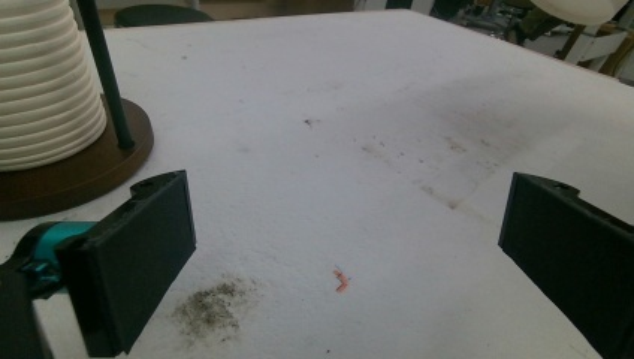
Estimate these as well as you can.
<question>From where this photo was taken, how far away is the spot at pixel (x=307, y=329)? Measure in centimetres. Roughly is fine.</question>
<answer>It's 12 centimetres away.</answer>
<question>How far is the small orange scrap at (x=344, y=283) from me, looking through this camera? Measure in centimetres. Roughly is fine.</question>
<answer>Somewhere near 14 centimetres.</answer>
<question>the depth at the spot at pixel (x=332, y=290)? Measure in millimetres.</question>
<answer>The depth is 137 millimetres.</answer>
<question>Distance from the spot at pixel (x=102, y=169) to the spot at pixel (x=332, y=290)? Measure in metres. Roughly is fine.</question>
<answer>~0.13 metres</answer>
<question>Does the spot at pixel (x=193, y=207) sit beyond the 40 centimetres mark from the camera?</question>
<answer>no</answer>
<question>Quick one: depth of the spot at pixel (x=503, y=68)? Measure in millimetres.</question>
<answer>Approximately 436 millimetres.</answer>
